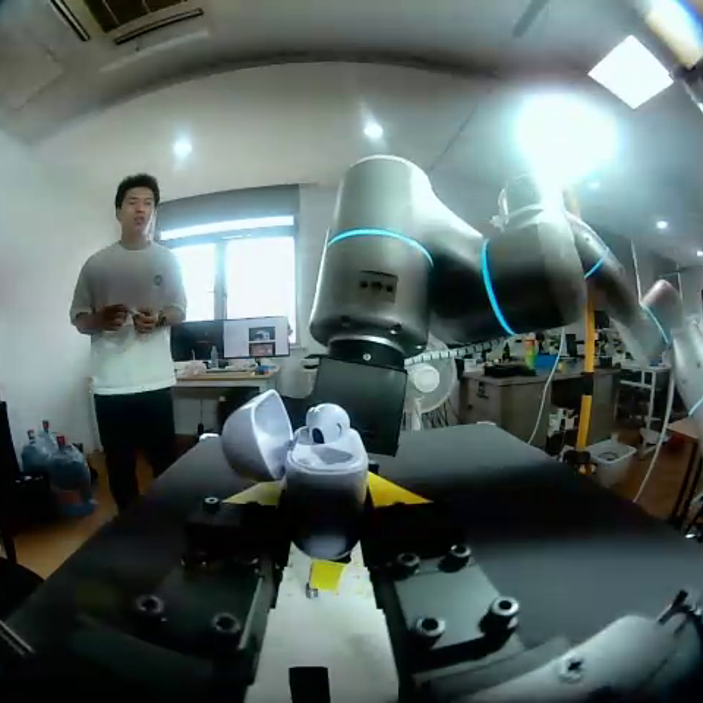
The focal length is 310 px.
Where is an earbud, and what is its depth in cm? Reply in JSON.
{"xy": [328, 421], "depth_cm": 10.0}
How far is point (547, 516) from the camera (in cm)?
25.9
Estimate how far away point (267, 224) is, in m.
2.84
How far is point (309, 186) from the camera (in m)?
2.74
